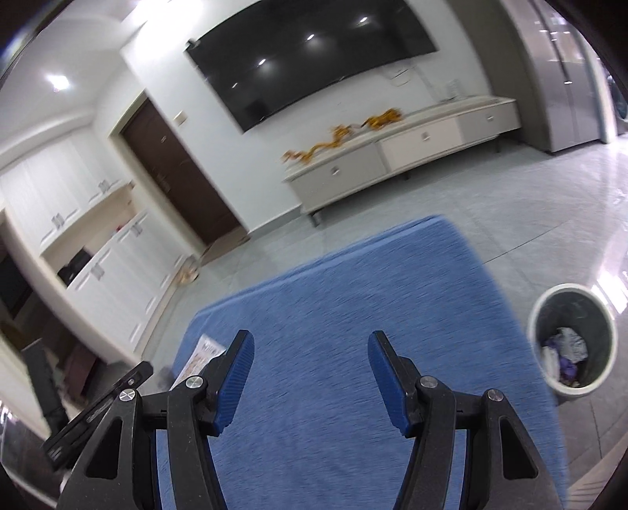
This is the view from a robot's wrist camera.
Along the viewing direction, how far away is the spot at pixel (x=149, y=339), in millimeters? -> 1852
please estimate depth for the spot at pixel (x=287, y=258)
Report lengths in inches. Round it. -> 62
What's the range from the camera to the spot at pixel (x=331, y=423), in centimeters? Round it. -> 22
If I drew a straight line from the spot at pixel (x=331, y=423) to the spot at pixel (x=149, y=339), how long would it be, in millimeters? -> 2291
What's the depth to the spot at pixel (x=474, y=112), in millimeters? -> 1046
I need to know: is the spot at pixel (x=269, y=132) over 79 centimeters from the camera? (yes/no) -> Yes.
